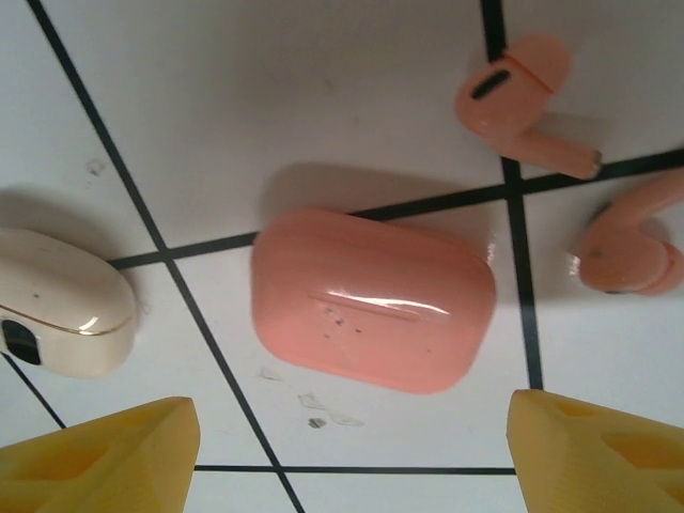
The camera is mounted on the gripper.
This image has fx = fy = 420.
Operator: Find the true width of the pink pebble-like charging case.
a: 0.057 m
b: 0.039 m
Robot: b
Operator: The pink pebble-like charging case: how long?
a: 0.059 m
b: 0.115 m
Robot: a
